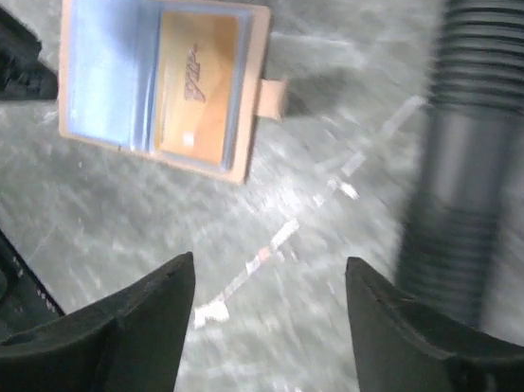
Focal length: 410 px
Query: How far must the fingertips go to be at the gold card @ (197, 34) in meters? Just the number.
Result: 0.168
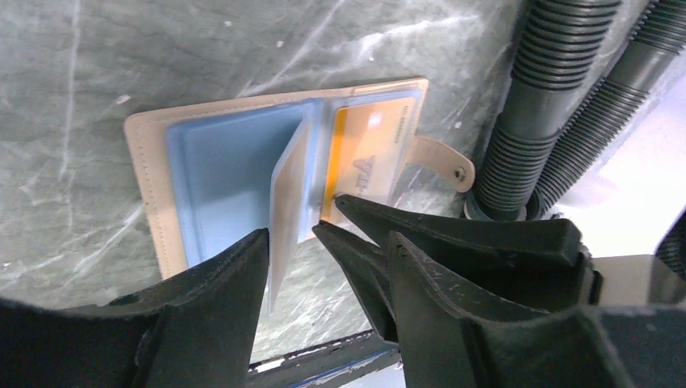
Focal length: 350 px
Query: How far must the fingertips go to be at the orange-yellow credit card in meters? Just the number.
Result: 0.076
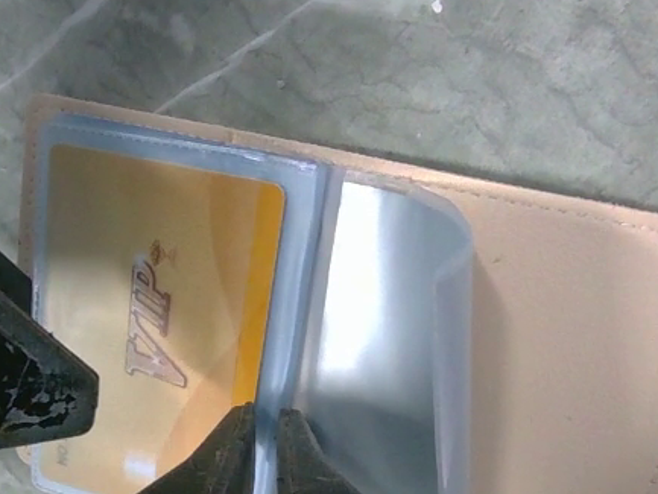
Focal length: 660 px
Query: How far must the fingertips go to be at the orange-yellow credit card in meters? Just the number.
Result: 0.047
